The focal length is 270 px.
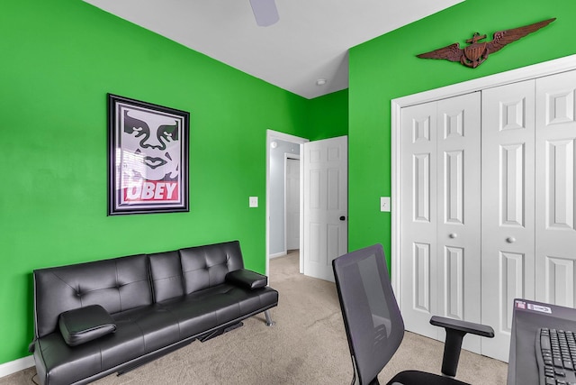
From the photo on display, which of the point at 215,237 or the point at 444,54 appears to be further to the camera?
the point at 215,237

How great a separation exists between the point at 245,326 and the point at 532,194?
8.36ft

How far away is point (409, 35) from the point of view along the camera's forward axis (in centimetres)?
245

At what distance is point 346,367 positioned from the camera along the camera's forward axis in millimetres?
1939

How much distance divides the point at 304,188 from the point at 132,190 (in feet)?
8.36

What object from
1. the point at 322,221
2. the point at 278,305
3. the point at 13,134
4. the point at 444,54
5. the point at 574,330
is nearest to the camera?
the point at 574,330

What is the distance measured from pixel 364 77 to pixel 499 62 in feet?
3.67

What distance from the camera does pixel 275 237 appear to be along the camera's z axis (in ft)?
17.7

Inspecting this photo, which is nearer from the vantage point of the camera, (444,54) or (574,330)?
(574,330)

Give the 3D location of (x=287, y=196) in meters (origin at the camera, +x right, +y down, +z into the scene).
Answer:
(-0.01, 0.08, 5.86)

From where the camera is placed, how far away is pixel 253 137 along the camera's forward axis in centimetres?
351

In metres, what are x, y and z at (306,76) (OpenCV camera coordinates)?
(0.24, -1.52, 3.52)

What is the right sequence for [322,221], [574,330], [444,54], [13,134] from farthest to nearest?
[322,221]
[444,54]
[13,134]
[574,330]

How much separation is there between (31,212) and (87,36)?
4.74ft

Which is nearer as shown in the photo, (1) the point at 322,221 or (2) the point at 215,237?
(2) the point at 215,237

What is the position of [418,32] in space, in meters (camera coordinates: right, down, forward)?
(1.16, -1.42, 2.39)

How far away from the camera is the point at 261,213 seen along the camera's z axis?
3.62m

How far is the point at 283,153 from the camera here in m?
5.54

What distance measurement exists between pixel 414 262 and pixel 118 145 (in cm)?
281

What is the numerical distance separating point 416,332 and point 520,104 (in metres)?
2.03

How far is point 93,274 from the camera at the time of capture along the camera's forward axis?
2018mm

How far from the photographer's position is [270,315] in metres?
2.77

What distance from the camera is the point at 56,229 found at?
2.04 m
